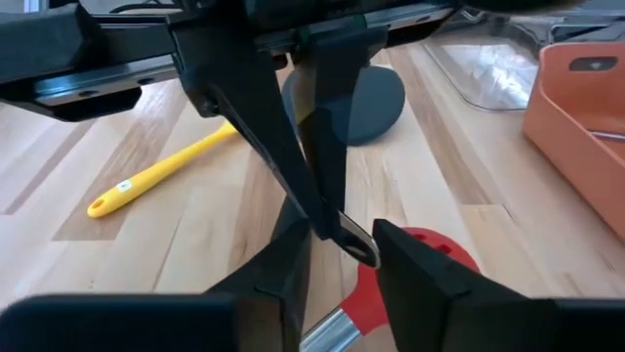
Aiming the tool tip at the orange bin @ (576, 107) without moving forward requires 26.8 centimetres right and 0.8 centimetres up.
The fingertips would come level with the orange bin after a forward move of 24.5 centimetres.
